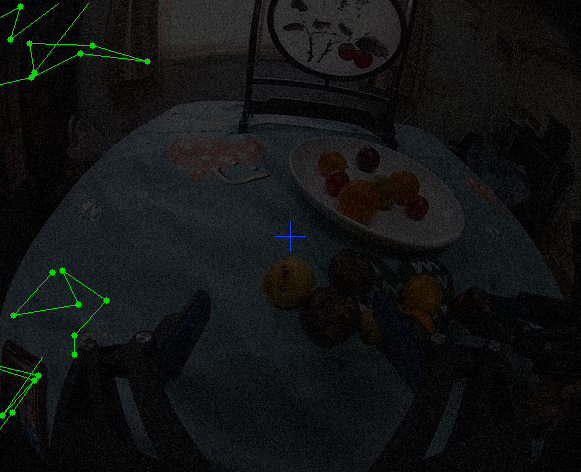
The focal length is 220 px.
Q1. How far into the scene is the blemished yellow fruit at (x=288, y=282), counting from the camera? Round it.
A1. 0.15 metres

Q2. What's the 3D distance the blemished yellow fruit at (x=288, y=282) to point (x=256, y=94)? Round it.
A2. 1.06 metres

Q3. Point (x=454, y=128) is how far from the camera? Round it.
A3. 1.04 metres

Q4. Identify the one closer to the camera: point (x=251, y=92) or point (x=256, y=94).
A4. point (x=251, y=92)

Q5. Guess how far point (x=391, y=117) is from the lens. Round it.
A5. 0.45 metres

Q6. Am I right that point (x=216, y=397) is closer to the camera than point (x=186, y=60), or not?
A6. yep

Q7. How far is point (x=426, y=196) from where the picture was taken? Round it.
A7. 0.31 metres

